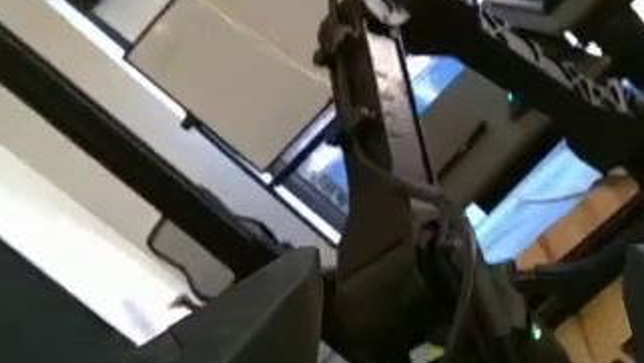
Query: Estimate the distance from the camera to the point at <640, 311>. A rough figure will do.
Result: approx. 9 centimeters
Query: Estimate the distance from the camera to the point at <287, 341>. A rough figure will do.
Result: approx. 9 centimeters
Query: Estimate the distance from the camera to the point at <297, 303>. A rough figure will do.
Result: approx. 9 centimeters
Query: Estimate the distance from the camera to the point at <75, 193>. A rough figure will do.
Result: approx. 356 centimeters
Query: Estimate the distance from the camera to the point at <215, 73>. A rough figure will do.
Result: approx. 333 centimeters
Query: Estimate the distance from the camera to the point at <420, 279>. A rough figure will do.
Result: approx. 30 centimeters
